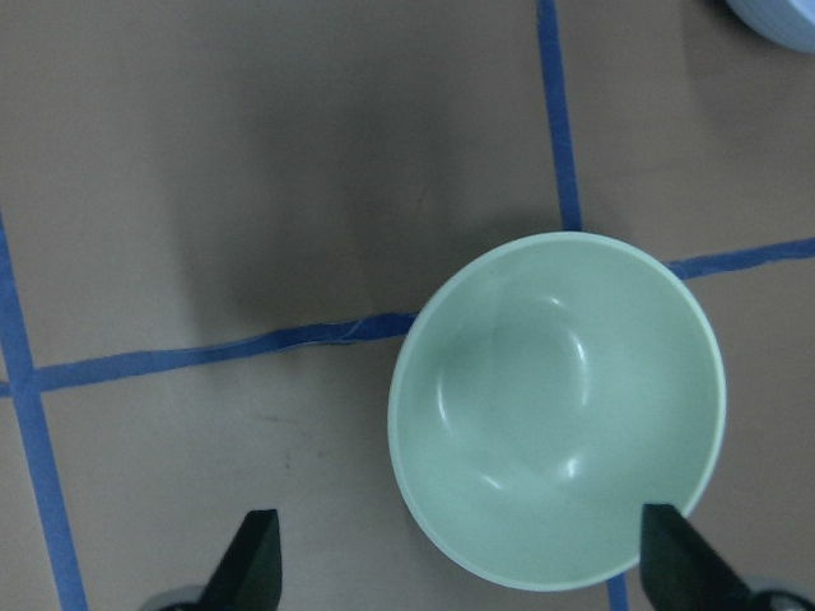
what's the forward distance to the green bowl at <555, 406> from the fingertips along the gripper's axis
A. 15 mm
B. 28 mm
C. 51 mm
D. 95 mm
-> D.
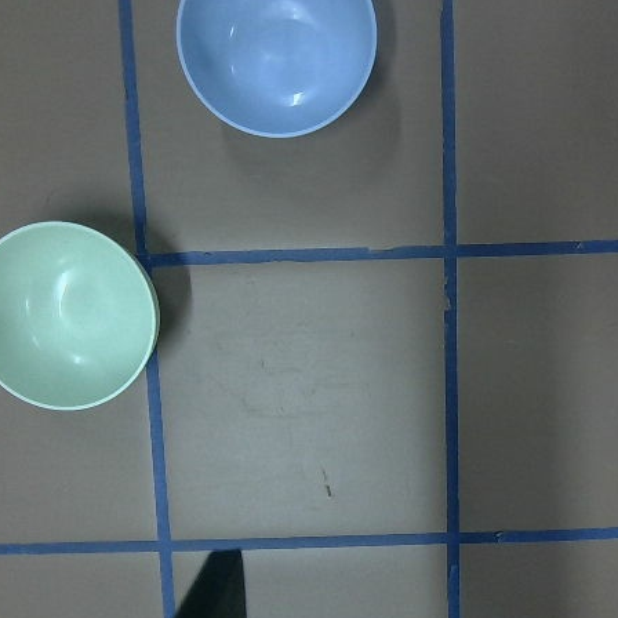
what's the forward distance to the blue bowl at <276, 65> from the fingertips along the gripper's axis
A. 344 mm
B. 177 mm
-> A.
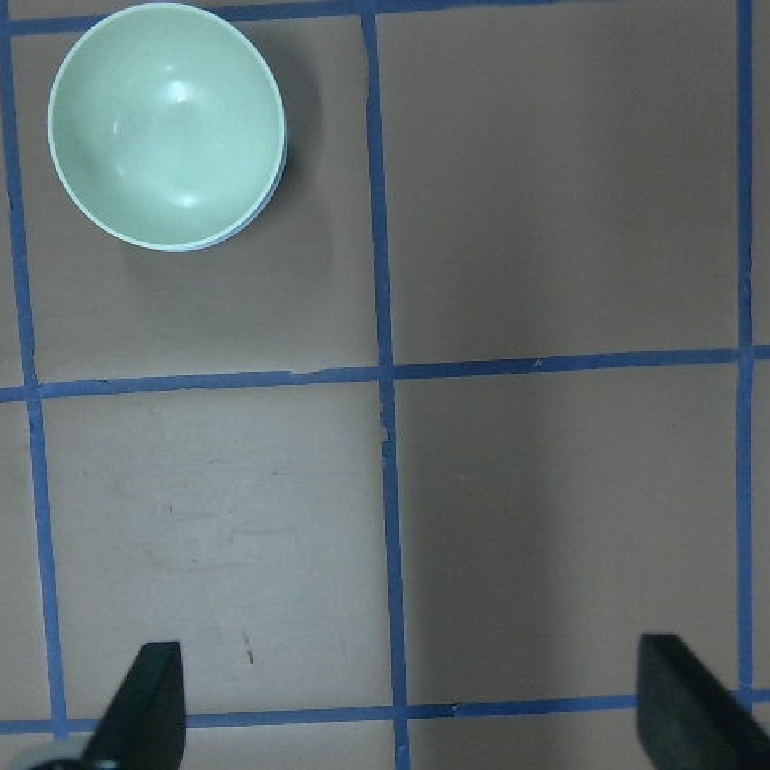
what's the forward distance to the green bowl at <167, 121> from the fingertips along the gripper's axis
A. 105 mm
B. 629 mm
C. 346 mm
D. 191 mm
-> C.
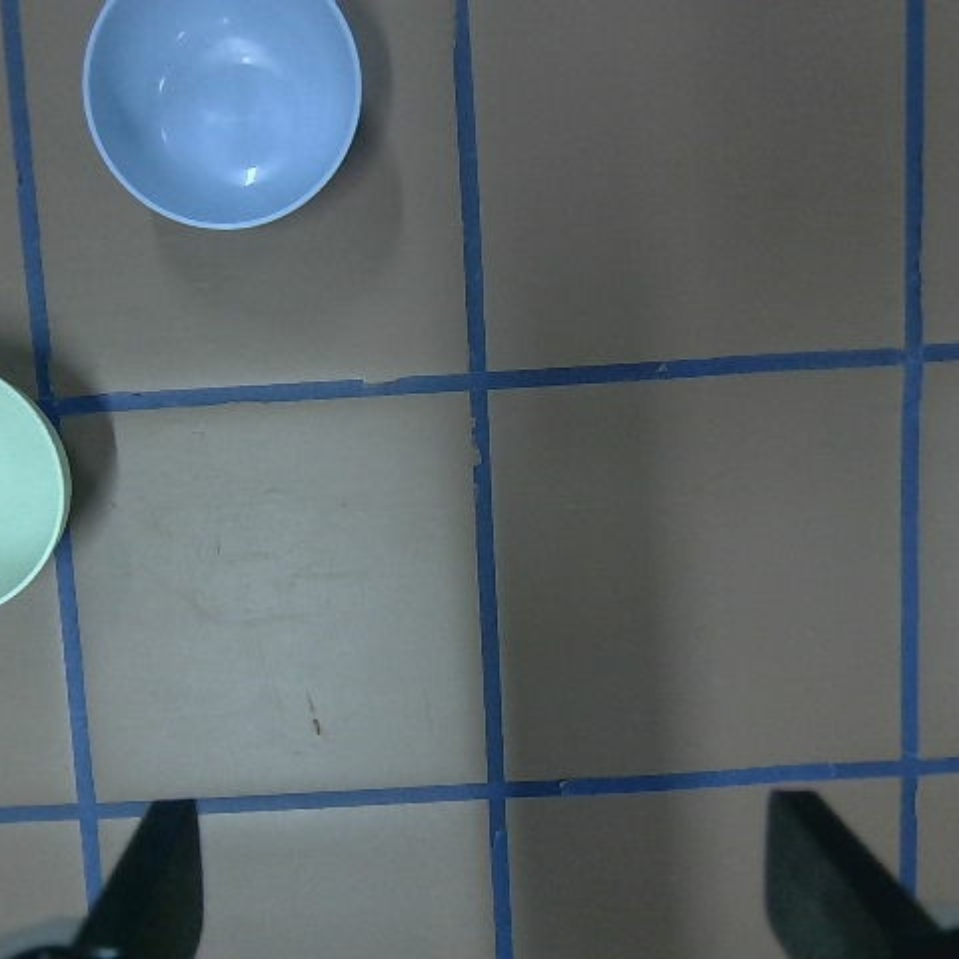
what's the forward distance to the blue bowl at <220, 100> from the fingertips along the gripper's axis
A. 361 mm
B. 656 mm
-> A.
